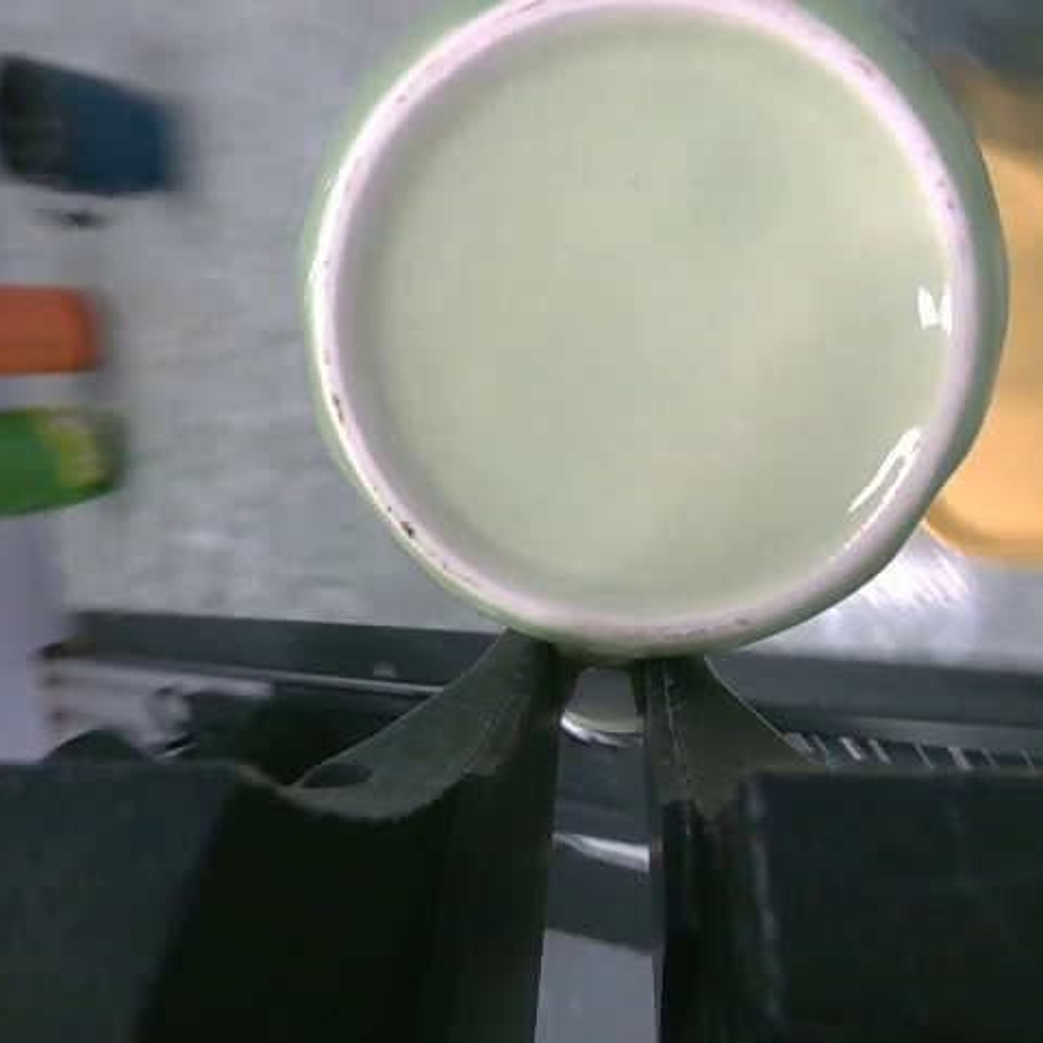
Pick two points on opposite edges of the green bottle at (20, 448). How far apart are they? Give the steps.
Actual size ≈ 6.5 cm
Opposite edges: (19, 409), (22, 513)
Apparent size = √((22 − 19)² + (513 − 409)²) = 104 px
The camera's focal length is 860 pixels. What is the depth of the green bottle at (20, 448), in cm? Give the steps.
Distance = focal length × actual size / apparent size = 860 × 6.5 / 104 = 53.8 cm
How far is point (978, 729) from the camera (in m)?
0.32
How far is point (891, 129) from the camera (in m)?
0.08
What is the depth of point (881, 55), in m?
0.08
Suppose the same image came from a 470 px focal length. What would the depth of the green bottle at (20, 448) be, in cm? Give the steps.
Distance = focal length × actual size / apparent size = 470 × 6.5 / 104 = 29.4 cm
